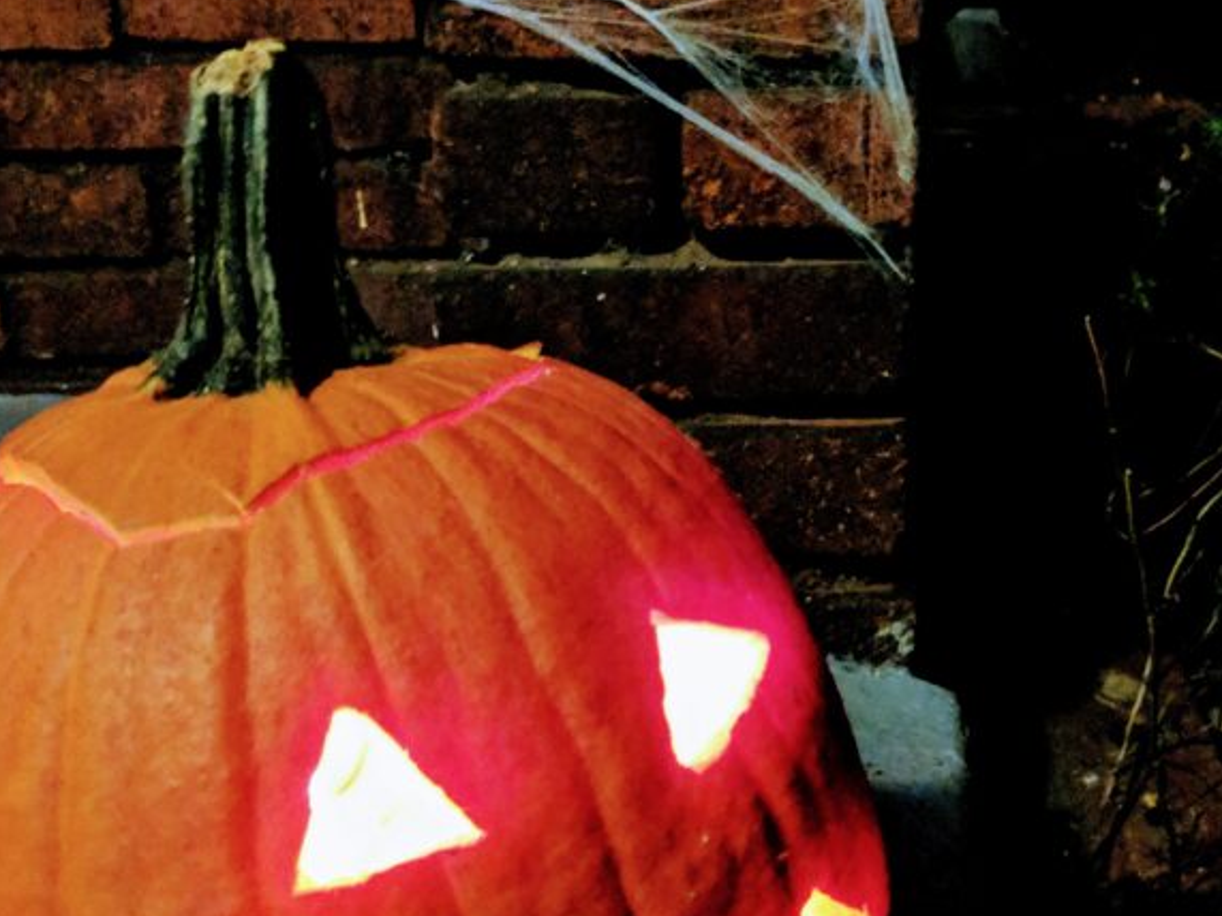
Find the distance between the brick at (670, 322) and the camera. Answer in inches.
31.6 in
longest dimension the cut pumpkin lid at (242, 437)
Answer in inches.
6.3 in
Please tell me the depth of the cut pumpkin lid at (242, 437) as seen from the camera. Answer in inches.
21.3 in
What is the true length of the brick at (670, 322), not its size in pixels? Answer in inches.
9.0 in
